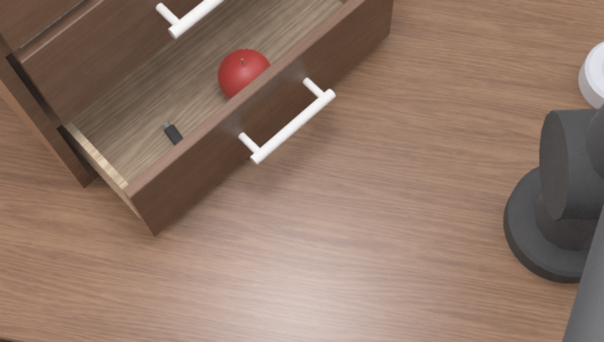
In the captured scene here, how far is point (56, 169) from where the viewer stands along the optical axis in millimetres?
963

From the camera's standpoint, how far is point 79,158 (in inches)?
37.50

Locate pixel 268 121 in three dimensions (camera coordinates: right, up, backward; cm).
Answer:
(-3.6, 5.2, -91.4)

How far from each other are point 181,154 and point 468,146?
1.081 ft

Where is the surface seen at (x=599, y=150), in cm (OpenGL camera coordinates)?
(23.5, 1.6, -68.4)

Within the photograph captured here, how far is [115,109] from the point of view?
97.0 centimetres

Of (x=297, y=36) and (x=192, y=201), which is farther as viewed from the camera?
(x=297, y=36)

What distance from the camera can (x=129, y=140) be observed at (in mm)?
956

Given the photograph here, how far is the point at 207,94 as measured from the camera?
97.3 cm

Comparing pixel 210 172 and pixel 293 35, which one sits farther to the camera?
pixel 293 35

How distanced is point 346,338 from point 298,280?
3.07 inches

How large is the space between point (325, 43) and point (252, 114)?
0.10m

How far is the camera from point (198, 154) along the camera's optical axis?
0.84 metres

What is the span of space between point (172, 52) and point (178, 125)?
0.09 meters

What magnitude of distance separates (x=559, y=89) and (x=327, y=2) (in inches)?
11.17

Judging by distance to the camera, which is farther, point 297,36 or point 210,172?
point 297,36

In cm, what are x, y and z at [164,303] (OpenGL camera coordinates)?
(-14.4, -13.9, -90.3)

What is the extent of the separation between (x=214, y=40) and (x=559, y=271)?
458 mm

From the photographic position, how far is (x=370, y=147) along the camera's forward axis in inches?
37.82

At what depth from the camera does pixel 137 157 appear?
94.7 centimetres

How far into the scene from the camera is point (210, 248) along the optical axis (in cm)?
92.4
